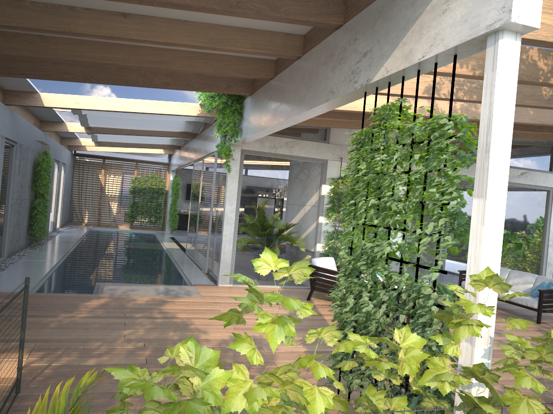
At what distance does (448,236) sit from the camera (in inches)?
113

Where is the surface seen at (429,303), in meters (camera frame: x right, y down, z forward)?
(0.95, 0.60, 2.98)

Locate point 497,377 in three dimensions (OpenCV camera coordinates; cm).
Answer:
(90, 70, 195)

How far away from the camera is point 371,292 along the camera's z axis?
378 cm

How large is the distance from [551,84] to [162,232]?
58.0 ft

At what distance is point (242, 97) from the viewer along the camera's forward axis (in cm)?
832

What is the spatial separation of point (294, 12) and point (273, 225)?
550 centimetres

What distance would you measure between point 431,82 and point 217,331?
4233mm

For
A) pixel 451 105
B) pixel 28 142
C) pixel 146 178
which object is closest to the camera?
pixel 451 105

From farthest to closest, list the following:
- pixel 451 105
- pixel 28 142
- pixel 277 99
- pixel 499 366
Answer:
pixel 28 142
pixel 277 99
pixel 499 366
pixel 451 105

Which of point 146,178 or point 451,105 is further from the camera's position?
point 146,178

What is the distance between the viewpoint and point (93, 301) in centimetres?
698

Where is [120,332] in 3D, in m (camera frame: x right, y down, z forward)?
(-1.81, 1.47, 5.57)

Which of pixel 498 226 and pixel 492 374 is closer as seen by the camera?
pixel 492 374

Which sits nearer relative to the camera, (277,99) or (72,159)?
(277,99)

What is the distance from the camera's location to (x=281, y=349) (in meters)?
5.48

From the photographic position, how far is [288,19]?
445 cm

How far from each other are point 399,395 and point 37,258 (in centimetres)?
965

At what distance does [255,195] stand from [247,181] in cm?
33

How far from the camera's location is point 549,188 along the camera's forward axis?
1149 centimetres

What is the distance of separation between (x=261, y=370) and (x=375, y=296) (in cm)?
166

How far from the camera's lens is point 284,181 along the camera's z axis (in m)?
9.52

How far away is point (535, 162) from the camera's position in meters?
11.4
